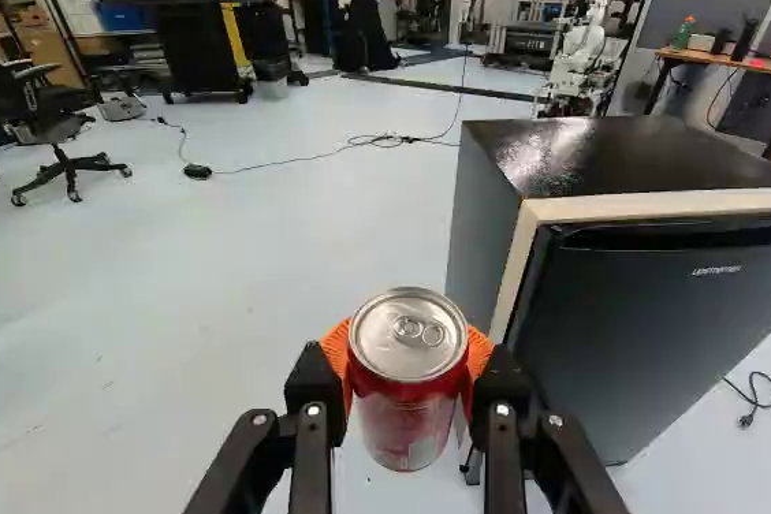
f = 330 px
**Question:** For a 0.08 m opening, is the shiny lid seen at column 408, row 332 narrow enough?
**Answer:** yes

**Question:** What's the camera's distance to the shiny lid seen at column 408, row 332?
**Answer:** Somewhere near 0.17 m.

